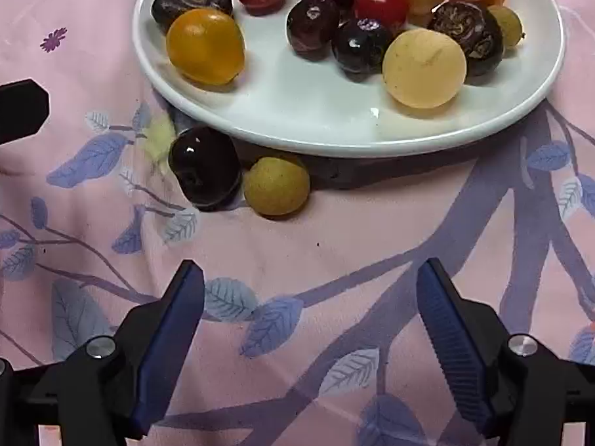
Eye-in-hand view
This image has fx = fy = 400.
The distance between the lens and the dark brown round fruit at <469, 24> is 185 millimeters.
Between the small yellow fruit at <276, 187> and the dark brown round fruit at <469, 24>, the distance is 126 millimeters.
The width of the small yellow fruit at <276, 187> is 27 millimeters.
